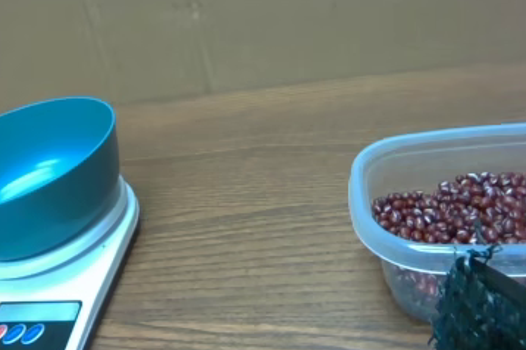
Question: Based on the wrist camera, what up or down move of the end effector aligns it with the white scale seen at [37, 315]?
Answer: 19.4 centimetres down.

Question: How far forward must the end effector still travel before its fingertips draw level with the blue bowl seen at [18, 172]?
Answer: 31.0 centimetres.

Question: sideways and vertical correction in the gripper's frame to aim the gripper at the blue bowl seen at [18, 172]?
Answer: 18.8 centimetres to the left, then 17.4 centimetres down.

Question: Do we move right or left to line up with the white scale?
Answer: Left.

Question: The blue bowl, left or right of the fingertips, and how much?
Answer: 18.8 centimetres to the left.

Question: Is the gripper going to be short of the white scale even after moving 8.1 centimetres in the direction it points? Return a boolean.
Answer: True

